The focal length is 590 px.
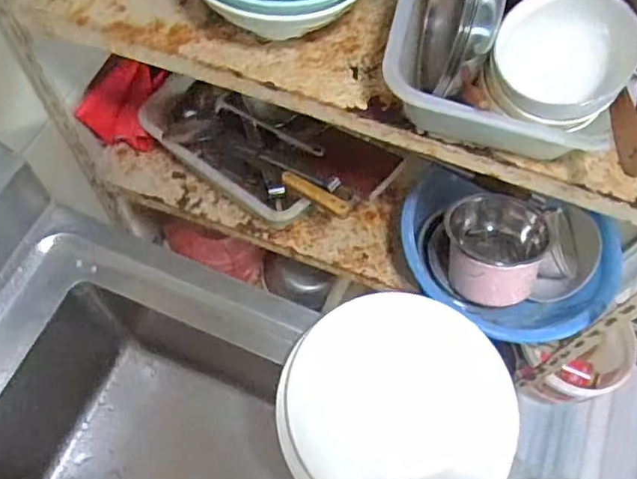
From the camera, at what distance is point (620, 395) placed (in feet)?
4.674

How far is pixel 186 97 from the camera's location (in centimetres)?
107.4

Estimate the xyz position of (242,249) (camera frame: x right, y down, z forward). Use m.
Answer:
(-0.177, 0.025, 1.379)

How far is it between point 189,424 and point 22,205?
0.397 metres

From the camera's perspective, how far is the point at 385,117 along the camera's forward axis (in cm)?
65.8

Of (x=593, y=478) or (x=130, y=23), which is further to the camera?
(x=593, y=478)

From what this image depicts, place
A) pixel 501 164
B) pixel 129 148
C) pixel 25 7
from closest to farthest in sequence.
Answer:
pixel 501 164 < pixel 25 7 < pixel 129 148

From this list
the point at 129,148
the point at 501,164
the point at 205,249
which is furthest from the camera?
the point at 205,249

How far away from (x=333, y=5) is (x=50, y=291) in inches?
18.33

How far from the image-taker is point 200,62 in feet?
2.223

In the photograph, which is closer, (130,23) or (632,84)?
(632,84)

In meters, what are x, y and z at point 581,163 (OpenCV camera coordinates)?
(0.283, -0.081, 0.641)

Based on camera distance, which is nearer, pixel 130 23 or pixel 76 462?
pixel 130 23

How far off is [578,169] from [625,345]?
32.83 inches

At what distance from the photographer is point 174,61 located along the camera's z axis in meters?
0.680

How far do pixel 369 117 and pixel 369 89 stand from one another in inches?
1.30

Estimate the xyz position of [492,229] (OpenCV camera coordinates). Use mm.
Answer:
(264, -15, 898)

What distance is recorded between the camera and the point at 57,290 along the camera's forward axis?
703 millimetres

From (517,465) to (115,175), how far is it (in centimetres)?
107.8

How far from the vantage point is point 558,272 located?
2.977 feet

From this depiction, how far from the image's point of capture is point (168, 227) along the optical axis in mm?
1374

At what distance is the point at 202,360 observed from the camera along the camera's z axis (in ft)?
2.925

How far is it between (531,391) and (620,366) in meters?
0.200
